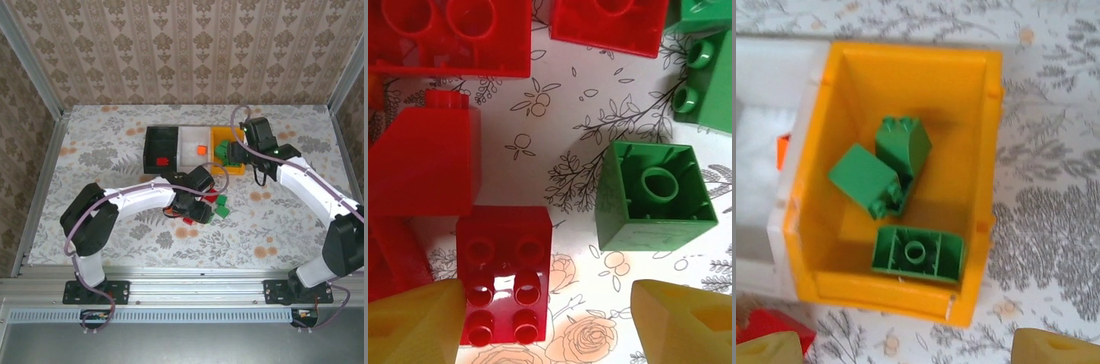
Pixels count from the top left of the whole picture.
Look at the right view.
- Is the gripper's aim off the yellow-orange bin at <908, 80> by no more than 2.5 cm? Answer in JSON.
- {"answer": false}
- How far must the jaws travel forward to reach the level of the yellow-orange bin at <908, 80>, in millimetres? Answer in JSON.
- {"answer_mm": 203}
